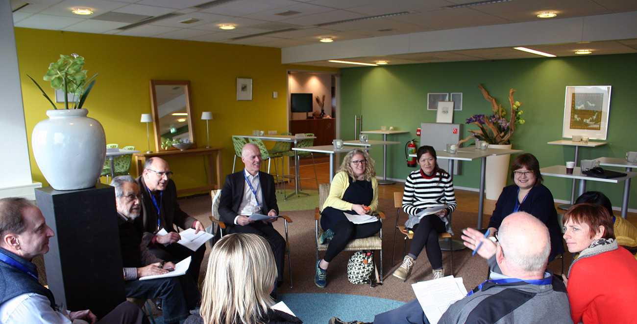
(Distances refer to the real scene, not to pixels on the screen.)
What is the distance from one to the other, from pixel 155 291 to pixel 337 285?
162 cm

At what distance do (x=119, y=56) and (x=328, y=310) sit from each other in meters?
5.21

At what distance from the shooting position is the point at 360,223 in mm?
3650

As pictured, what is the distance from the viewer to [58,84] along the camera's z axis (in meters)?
1.98

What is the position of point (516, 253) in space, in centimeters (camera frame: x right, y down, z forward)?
(73, 33, 156)

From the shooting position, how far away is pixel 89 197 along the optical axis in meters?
1.94

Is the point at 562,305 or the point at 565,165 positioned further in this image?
the point at 565,165

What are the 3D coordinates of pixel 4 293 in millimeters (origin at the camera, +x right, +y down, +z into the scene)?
(-1135, 474, 1534)

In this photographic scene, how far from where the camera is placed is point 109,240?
204 cm

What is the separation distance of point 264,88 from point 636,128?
20.3 ft

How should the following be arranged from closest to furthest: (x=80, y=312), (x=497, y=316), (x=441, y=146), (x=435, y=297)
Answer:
1. (x=497, y=316)
2. (x=80, y=312)
3. (x=435, y=297)
4. (x=441, y=146)

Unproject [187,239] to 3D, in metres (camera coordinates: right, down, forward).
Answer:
(-1.00, 0.59, 3.24)

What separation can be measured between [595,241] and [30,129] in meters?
6.30

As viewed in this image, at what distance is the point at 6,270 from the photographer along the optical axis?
1577 mm

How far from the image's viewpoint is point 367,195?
394 centimetres

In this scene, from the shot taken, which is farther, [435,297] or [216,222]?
[216,222]

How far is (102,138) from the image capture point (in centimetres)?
198

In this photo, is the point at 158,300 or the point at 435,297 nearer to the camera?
the point at 435,297

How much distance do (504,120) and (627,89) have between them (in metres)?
1.73

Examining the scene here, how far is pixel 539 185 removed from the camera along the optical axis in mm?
3432

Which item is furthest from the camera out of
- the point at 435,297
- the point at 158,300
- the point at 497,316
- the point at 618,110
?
the point at 618,110

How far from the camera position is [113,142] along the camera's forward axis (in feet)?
21.1

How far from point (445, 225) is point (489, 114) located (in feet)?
14.2
